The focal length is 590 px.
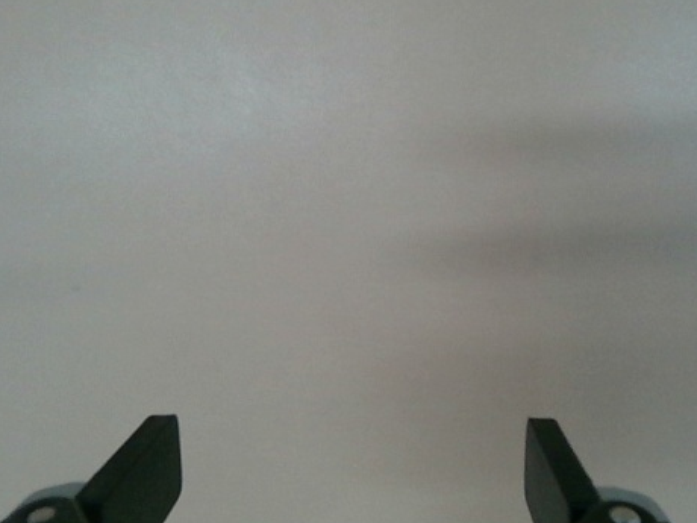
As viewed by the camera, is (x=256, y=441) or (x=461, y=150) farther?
(x=256, y=441)

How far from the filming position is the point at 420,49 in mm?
485

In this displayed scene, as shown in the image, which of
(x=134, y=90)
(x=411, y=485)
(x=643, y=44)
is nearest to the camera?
(x=643, y=44)

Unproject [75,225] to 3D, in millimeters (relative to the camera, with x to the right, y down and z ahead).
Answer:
(-252, -34, 558)

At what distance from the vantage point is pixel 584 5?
462mm

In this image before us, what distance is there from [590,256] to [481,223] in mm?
103

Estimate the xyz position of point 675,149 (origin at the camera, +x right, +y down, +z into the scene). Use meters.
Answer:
(0.280, -0.096, 0.480)

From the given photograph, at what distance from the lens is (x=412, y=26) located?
0.481 metres

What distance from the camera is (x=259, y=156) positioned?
52.4 cm

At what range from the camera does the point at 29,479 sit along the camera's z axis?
66.5cm

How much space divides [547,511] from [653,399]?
49.2cm

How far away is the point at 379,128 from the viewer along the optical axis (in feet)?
1.659

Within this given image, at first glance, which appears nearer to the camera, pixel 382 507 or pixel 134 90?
pixel 134 90

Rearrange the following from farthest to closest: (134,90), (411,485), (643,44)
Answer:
(411,485), (134,90), (643,44)

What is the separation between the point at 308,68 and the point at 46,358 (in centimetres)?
37.8

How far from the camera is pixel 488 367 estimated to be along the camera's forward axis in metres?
0.551

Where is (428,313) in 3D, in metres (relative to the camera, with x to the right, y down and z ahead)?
(0.074, 0.047, 0.544)

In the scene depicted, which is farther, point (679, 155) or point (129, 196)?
point (129, 196)

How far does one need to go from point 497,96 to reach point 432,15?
8.7cm

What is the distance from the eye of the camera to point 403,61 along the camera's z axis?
489 millimetres

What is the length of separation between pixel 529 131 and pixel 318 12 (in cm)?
20.5

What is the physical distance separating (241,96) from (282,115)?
0.039m

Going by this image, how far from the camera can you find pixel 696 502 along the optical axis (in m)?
0.558
